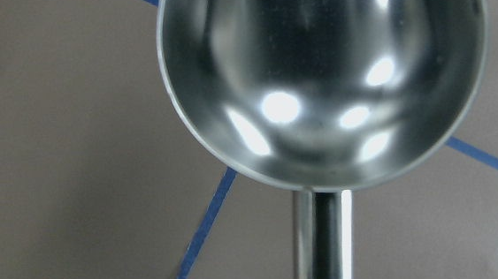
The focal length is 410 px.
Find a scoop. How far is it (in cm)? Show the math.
Position in the image: (321, 24)
Endpoints: (168, 92), (474, 92)
Size in pixels = 474 − 168 = 306 px
Physical size ≈ 11.2 cm
Distance = focal length × physical size ÷ size in pixels = 410 × 11.2 ÷ 306 = 15.0 cm
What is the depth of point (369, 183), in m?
0.14
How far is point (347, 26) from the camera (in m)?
0.15
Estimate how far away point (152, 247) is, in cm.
33.4
